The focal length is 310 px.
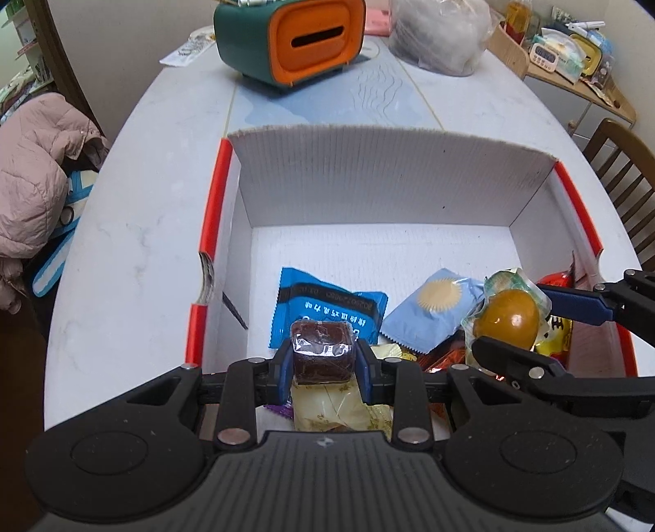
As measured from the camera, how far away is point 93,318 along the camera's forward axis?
233 mm

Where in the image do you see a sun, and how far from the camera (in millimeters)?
[433, 307], 213 millimeters

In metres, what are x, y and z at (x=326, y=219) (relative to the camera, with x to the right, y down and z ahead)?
(0.002, -0.048, 0.274)

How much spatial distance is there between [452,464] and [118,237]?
0.341m

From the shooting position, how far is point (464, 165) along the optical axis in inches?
8.58

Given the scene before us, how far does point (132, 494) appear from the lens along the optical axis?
35 mm

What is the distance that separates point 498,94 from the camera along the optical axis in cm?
43.4

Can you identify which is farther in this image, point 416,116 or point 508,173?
point 416,116

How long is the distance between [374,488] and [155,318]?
0.248 m

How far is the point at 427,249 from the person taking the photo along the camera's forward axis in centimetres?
27.3

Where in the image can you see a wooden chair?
[633,151]

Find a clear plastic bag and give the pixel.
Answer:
(442, 32)

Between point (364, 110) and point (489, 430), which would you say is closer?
point (489, 430)

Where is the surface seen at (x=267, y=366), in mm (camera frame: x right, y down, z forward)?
(-22, 36, 112)

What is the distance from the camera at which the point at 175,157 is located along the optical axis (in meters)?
0.325

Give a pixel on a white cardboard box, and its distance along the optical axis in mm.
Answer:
(368, 184), 239 mm

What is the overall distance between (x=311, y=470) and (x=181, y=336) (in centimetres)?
21.7

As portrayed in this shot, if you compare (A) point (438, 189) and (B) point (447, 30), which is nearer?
(A) point (438, 189)

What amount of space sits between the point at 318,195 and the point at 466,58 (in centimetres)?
44.6

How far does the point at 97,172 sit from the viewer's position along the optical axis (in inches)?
28.76

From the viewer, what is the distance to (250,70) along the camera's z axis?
0.348 m

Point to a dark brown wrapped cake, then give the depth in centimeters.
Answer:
[321, 348], 13.8 centimeters

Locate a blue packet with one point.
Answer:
(323, 303)
